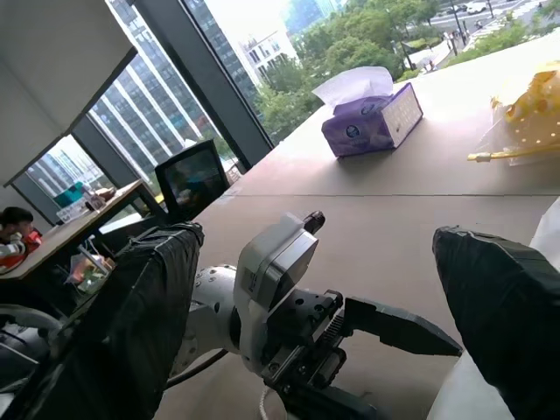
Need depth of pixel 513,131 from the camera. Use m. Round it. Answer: Its depth is about 0.34m.
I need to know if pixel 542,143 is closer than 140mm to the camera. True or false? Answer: False
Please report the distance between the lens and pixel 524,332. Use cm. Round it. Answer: 6cm from the camera.
